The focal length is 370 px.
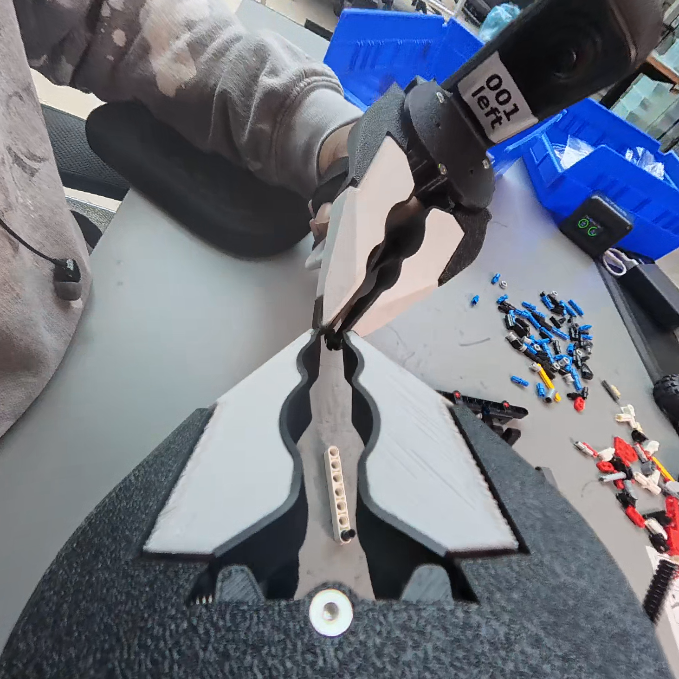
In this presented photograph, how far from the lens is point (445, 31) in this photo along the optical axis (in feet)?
1.896

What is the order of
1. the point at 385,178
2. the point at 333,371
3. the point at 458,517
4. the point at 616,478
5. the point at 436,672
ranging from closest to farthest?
the point at 436,672 < the point at 458,517 < the point at 385,178 < the point at 333,371 < the point at 616,478

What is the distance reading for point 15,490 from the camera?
162mm

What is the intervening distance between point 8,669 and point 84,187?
0.417 m

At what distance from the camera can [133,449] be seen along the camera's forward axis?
0.190 metres

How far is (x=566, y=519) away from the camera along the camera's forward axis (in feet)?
0.219

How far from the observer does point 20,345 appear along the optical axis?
0.169 meters

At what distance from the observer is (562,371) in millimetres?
381

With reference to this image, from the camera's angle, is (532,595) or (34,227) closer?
(532,595)

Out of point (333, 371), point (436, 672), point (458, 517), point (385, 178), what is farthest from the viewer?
point (333, 371)

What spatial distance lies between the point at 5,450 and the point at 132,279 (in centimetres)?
12.3

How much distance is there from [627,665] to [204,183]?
332 millimetres

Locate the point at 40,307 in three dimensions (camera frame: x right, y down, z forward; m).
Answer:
(-0.144, -0.014, 0.179)

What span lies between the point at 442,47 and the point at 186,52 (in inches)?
18.24

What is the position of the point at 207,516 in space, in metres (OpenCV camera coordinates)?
(-0.024, 0.033, 0.066)

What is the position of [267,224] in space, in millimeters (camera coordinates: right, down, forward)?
(-58, -89, 306)

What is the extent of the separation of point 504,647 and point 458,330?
0.327 metres

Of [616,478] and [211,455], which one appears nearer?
[211,455]

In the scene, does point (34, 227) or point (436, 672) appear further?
point (34, 227)

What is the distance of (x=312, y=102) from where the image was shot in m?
0.276

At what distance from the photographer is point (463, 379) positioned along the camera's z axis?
322 millimetres

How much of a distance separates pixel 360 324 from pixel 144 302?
15.9cm

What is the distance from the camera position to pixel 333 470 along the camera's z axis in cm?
22.1
